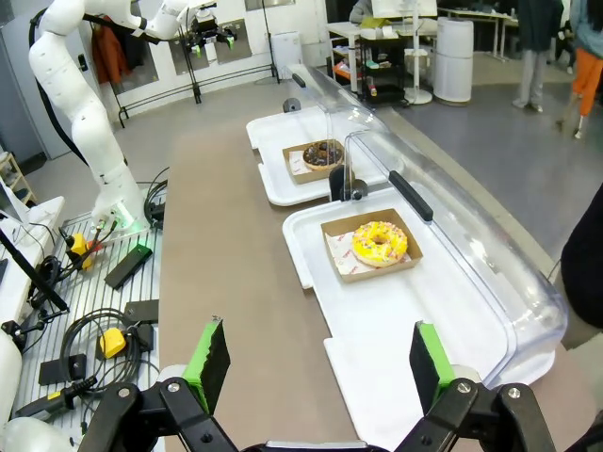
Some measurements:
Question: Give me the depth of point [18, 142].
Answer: I'd estimate 326 cm.

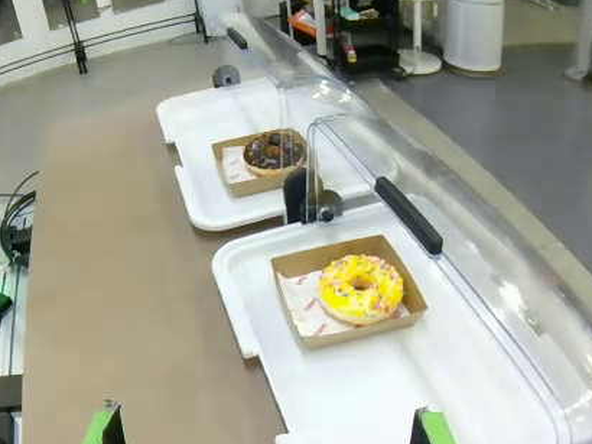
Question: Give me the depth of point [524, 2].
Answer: I'd estimate 487 cm.

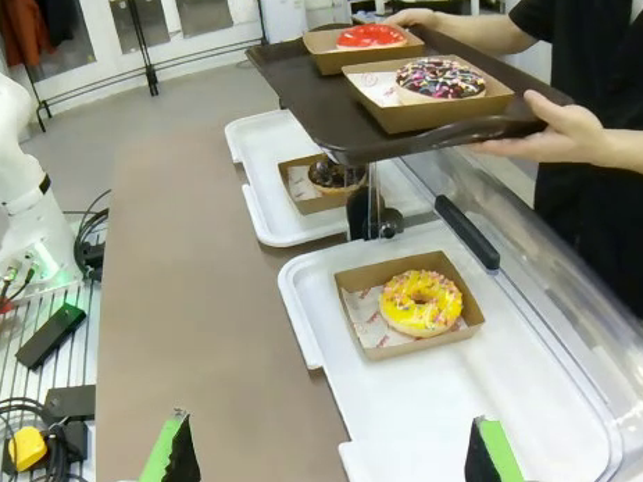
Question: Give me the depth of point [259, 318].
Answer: I'd estimate 62 cm.

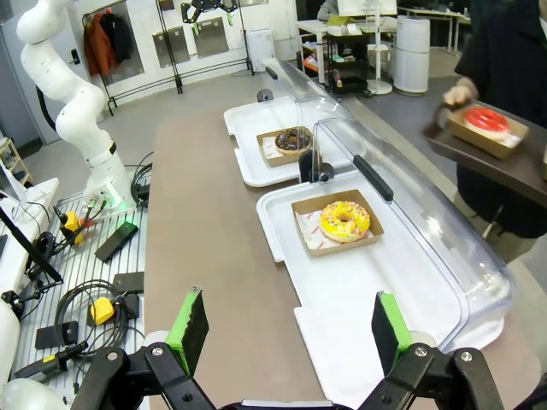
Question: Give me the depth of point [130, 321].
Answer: I'd estimate 65 cm.

